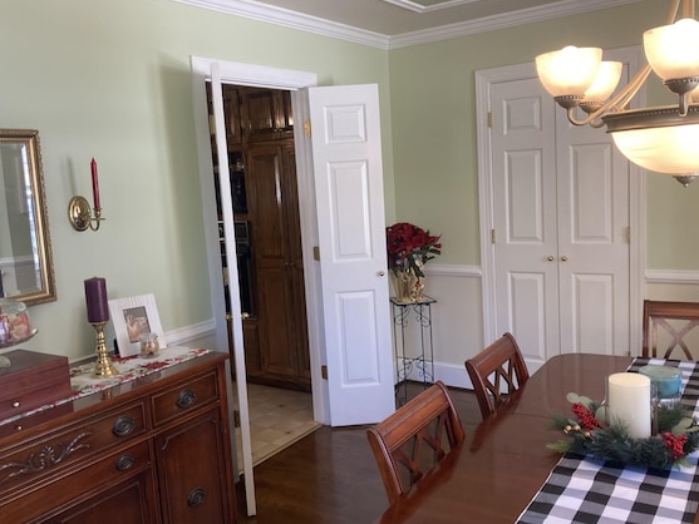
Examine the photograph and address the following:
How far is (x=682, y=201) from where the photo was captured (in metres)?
3.67

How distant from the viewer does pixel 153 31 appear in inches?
112

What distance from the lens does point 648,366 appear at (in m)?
2.20

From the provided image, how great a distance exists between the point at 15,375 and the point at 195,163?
147 cm

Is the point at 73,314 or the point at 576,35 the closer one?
the point at 73,314

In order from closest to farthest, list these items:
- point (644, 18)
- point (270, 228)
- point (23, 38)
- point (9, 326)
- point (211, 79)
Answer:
point (9, 326)
point (23, 38)
point (211, 79)
point (644, 18)
point (270, 228)

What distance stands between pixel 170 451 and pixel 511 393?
3.89ft

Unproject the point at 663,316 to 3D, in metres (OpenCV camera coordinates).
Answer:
(1.29, 0.22, 2.73)

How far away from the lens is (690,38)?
131cm

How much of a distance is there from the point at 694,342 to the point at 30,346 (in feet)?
11.0

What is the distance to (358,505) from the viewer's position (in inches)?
118

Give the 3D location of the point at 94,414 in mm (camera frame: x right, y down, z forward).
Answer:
(-775, 464, 1965)

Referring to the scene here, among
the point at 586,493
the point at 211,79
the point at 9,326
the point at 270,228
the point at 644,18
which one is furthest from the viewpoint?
the point at 270,228

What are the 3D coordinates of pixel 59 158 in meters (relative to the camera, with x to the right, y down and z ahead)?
(-1.11, -0.40, 2.47)

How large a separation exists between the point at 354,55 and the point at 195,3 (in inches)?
55.1

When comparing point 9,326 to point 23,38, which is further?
point 23,38

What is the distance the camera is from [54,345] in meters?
2.45

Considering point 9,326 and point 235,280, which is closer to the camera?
point 9,326

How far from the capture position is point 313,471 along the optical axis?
3378 mm

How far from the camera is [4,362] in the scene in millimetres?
1923

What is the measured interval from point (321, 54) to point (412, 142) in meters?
0.94

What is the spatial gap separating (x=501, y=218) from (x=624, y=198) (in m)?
0.75

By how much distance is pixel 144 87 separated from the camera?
2812mm
